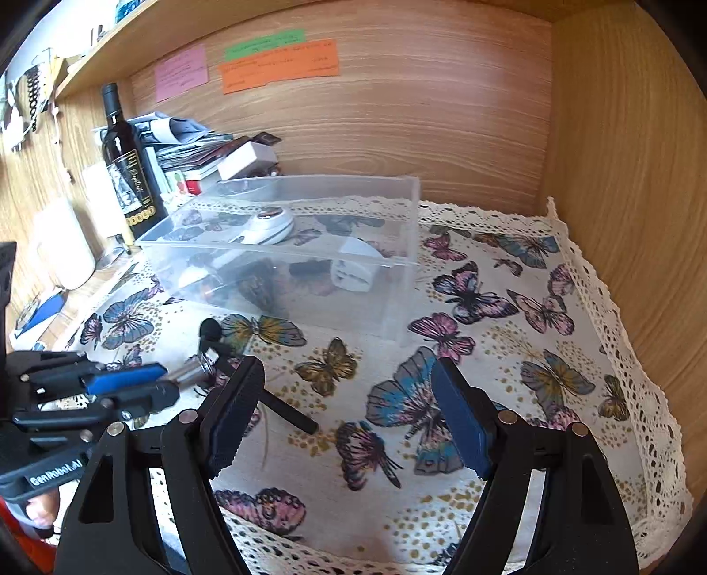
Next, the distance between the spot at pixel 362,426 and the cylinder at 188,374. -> 11.3 centimeters.
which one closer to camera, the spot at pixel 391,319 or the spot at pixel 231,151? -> The spot at pixel 391,319.
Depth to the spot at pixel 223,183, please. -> 31.3 centimeters.
